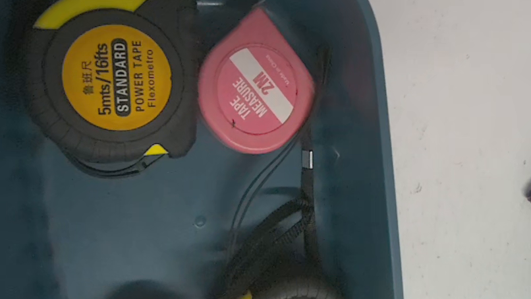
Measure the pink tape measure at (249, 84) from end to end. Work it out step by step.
True span ≈ 5.9 cm
Opposite edges: (217, 45), (291, 137)
Apparent span = √((291 - 217)² + (137 - 45)²) = 118 px
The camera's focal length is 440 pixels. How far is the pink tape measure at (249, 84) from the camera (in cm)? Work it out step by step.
Depth = focal length · true span / apparent span = 440 · 5.9 / 118 = 22.0 cm
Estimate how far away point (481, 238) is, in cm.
32.9
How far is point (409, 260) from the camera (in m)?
0.304
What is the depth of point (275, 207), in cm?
25.8
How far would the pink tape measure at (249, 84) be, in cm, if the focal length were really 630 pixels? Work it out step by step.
Depth = focal length · true span / apparent span = 630 · 5.9 / 118 = 31.5 cm
